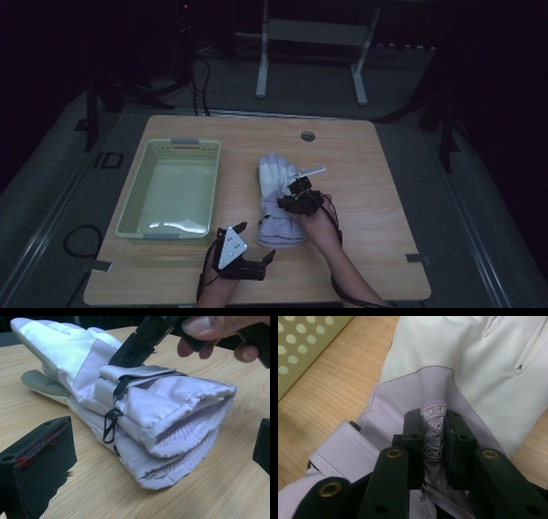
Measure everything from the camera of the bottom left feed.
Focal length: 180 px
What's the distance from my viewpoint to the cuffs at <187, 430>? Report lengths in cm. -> Close to 14.0 cm.
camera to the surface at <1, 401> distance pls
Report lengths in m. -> The depth is 0.240 m.
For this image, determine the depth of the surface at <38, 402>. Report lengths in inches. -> I'd say 9.4 in.
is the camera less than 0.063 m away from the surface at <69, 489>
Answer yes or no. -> No
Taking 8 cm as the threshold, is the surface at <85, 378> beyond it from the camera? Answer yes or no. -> Yes
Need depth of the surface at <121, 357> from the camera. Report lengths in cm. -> It's about 16.1 cm away.
